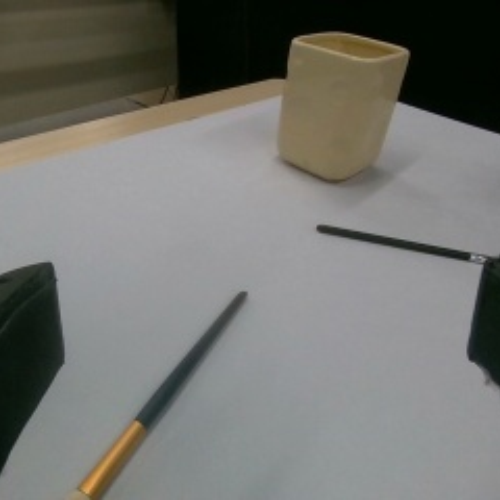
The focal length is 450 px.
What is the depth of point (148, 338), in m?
0.249
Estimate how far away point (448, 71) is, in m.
0.917
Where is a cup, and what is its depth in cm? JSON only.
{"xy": [348, 67], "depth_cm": 35.1}
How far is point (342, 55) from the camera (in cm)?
35.0
